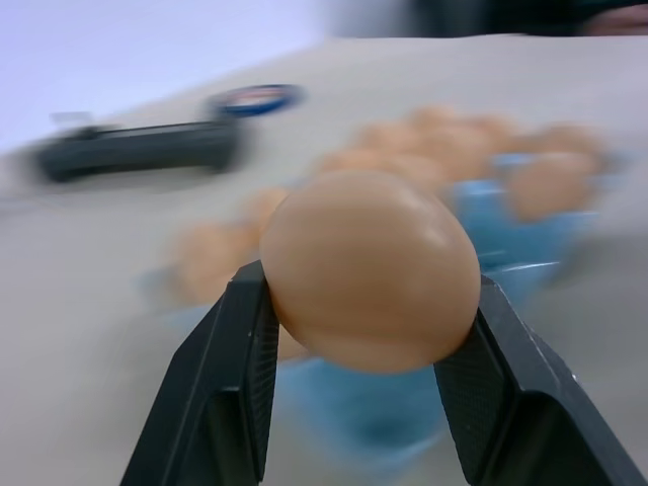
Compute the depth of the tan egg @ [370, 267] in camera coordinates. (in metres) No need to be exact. 0.07
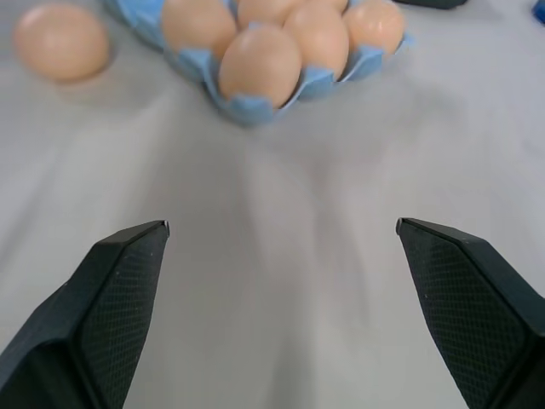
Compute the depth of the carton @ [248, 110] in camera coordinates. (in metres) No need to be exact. 0.18
